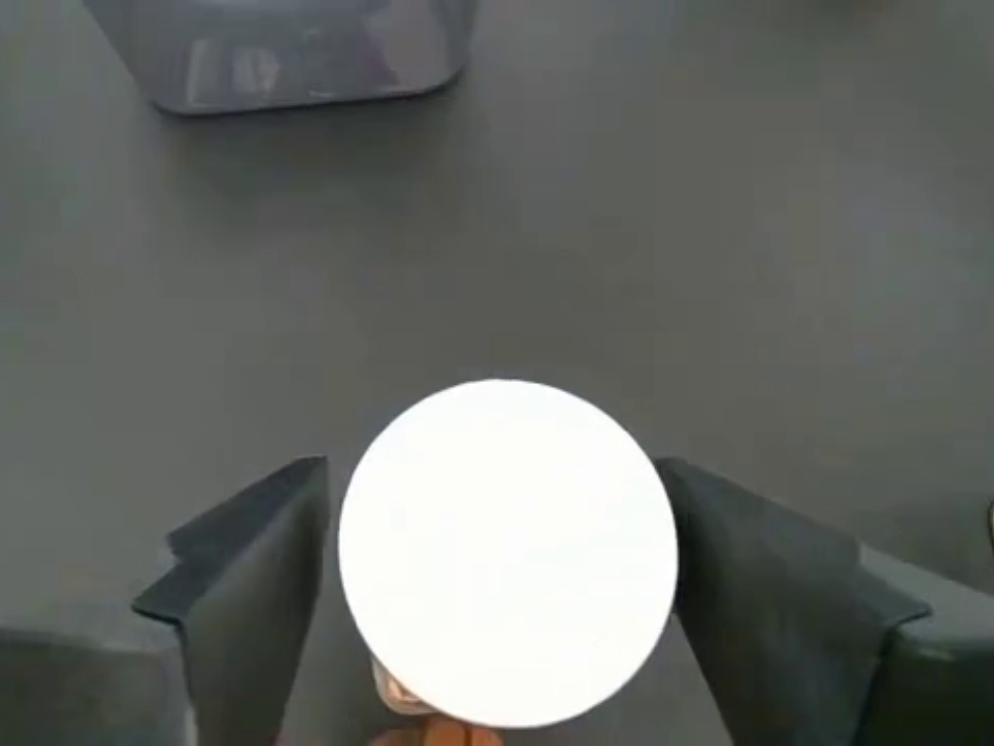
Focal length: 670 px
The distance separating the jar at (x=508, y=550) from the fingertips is 2 cm.
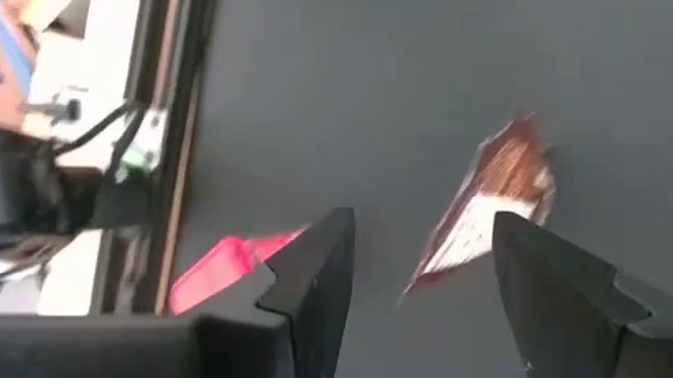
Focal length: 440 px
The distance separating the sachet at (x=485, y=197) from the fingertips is 5 cm.
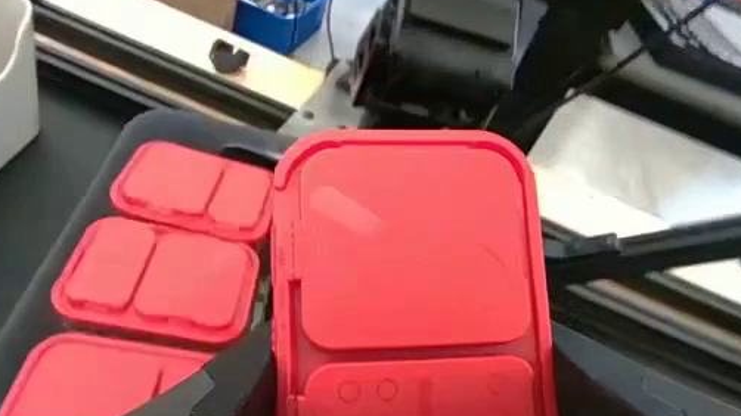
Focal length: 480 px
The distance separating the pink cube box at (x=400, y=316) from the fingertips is 3 cm.
